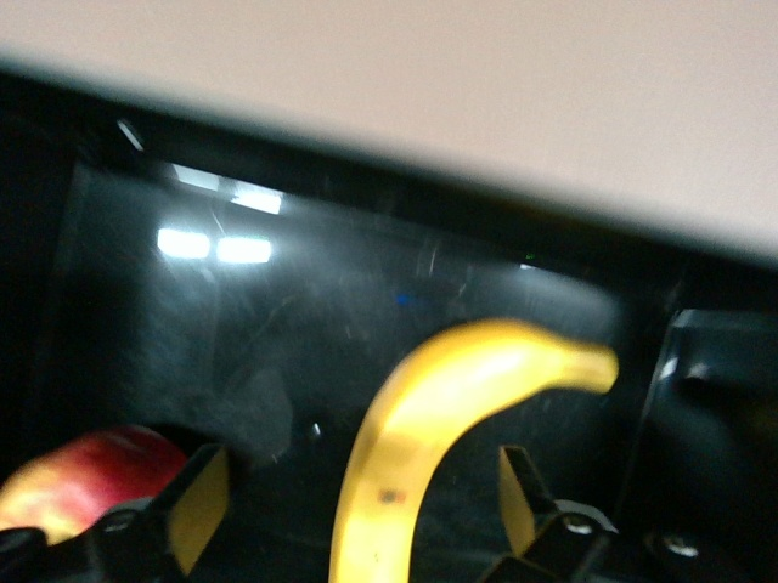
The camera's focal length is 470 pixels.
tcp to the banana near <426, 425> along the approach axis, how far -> roughly 0.026 m
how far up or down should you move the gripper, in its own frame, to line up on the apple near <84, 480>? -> down 0.010 m
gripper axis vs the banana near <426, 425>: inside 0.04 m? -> yes
